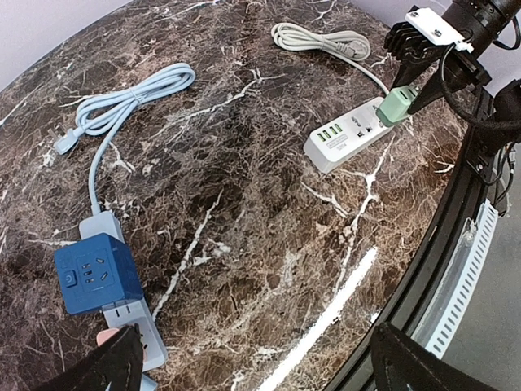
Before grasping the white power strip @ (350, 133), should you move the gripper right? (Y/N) Y
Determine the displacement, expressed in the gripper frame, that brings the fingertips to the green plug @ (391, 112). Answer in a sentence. The fingertips will meet the green plug @ (391, 112) after a gripper-frame move of 6.0 inches to the right, 2.4 inches up and 9.1 inches forward.
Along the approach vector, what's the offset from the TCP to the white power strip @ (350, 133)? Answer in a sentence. The white power strip @ (350, 133) lies ahead of the gripper tips, along the gripper axis, by 11.2 inches.
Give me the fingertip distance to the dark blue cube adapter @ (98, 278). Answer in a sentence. Measured from the fingertips, the dark blue cube adapter @ (98, 278) is 6.6 inches away.
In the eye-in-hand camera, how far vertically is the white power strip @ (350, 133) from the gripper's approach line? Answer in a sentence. Aligning the fingers with the white power strip @ (350, 133), as seen in the wrist camera, takes a vertical move of 0.9 inches up.
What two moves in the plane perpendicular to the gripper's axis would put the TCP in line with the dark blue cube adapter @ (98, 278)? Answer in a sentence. The alignment correction needed for the dark blue cube adapter @ (98, 278) in the gripper frame is 5.1 inches to the left and 2.2 inches down.
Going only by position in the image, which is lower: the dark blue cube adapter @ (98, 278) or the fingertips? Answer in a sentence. The fingertips are lower in the image.
